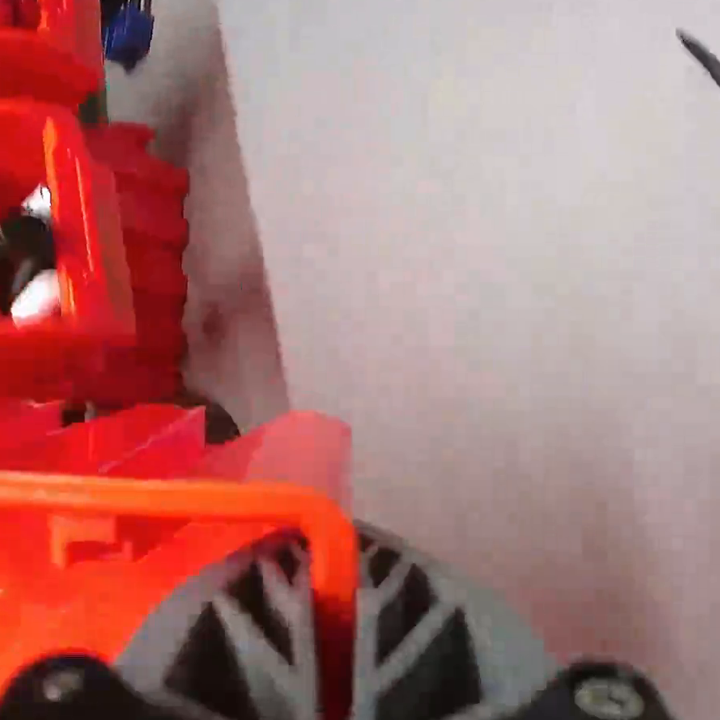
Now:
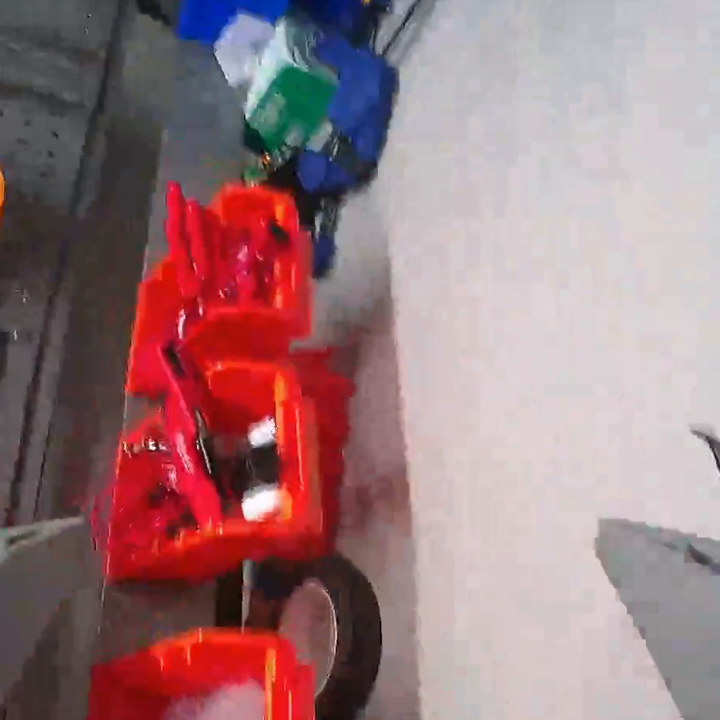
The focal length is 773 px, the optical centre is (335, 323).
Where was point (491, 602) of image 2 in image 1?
[391, 401]
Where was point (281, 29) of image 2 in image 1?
out of view
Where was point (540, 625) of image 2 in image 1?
[466, 415]
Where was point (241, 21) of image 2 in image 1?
out of view
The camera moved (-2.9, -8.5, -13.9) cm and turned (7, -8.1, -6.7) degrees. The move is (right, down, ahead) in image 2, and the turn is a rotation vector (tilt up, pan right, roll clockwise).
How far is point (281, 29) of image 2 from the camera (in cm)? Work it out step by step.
In image 1: out of view, so can't triangulate
Depth ≈ 78.4 cm
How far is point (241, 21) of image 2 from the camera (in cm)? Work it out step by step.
In image 1: out of view, so can't triangulate
Depth ≈ 77.8 cm
